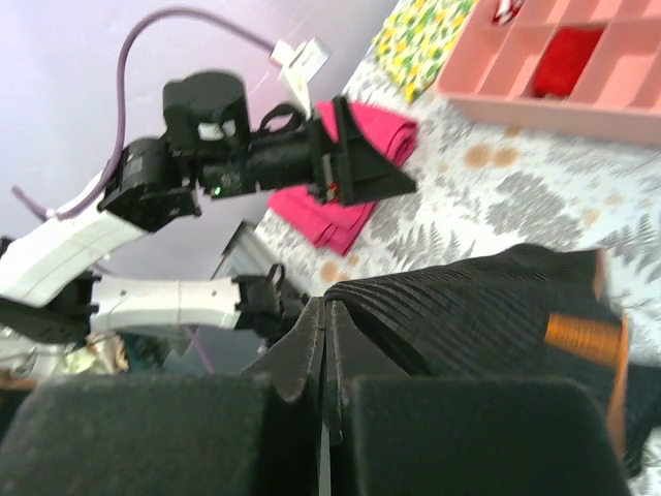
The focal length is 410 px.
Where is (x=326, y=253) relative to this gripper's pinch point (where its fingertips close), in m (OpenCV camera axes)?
(-0.006, -0.017, 0.578)

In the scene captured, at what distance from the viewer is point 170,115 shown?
327mm

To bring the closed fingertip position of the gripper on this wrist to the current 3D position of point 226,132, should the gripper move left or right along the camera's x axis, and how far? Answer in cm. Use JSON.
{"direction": "left", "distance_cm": 8.7}

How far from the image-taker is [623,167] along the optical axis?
454 millimetres

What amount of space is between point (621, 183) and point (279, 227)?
1.912 feet

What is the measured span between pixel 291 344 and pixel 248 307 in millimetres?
518

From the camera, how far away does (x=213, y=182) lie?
384 millimetres

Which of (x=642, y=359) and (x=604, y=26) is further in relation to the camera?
(x=604, y=26)

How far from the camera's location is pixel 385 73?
2.519 feet

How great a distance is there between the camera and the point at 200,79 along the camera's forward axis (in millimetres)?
338

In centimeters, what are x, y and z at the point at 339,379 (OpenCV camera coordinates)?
(0.2, 2.4, 7.6)

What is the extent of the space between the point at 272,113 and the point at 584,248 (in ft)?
1.22

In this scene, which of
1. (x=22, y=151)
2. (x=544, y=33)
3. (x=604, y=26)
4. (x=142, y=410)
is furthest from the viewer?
(x=22, y=151)

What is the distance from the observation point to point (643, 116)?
384mm

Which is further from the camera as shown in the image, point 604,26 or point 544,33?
point 544,33

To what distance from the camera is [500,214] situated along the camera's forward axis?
0.53 metres

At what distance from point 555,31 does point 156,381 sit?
60.5 centimetres

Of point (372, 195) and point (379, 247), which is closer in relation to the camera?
point (372, 195)

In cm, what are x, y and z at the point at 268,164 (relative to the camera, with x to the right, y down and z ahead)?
(-6.0, -8.4, 38.9)

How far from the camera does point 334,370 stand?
82 mm

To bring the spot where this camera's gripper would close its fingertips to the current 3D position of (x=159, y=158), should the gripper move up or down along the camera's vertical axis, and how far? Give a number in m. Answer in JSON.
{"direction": "up", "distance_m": 0.105}

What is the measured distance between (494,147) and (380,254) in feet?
0.75

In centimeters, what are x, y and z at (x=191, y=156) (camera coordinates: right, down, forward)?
(-12.4, -8.5, 35.9)

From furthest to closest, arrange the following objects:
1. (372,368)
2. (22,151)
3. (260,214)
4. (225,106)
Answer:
(260,214), (22,151), (225,106), (372,368)

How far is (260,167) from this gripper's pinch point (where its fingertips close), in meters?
0.27

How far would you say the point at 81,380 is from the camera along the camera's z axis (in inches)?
1.35

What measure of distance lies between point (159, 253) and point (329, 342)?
83.5cm
